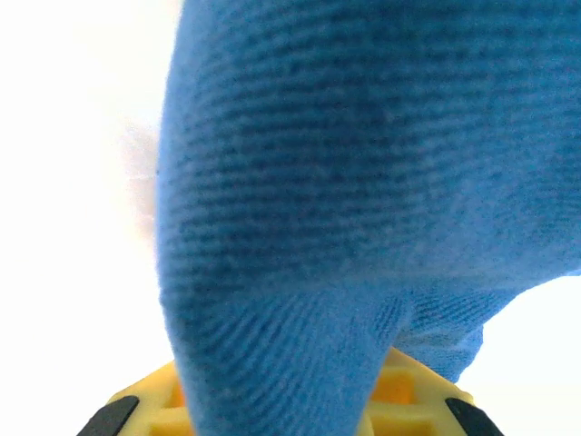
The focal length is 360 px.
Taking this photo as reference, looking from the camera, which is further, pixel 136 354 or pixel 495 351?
pixel 495 351

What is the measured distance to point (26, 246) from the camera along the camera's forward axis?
0.097 metres

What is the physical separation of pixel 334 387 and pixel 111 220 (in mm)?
81

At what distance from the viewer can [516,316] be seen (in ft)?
0.802

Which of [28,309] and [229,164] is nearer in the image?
[229,164]

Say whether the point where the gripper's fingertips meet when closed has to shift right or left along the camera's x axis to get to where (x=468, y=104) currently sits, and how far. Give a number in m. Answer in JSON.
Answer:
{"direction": "right", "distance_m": 0.023}

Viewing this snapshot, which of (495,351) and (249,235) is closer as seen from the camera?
(249,235)

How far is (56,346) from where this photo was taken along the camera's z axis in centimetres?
10.6

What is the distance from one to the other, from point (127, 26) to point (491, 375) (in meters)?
0.286

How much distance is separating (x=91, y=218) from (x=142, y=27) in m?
0.056

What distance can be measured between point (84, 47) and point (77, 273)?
6.3 cm

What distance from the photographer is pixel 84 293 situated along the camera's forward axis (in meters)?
0.107

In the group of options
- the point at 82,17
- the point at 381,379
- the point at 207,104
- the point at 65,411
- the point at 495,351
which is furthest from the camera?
the point at 495,351

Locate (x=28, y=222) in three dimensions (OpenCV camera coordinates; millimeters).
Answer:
(-71, 0, 96)

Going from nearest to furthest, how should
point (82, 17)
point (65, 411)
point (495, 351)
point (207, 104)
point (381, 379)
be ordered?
point (207, 104)
point (381, 379)
point (82, 17)
point (65, 411)
point (495, 351)

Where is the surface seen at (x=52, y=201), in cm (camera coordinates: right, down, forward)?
(-6.6, -0.6, 9.7)

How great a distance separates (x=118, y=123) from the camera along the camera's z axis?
101mm

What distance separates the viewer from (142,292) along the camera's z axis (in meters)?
0.115

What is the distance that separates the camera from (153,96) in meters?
0.103

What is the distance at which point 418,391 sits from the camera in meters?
0.066

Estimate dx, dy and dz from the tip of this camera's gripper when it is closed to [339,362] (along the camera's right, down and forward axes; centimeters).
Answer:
(0.8, -1.1, -3.2)

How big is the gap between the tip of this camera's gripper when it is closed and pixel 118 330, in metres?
0.060

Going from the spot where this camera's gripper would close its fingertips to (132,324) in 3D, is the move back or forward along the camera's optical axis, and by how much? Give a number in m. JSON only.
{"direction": "forward", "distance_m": 0.023}

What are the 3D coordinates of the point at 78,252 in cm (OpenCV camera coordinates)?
(-6.2, 0.9, 10.3)

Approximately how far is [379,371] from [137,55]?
101mm

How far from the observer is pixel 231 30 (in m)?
0.044
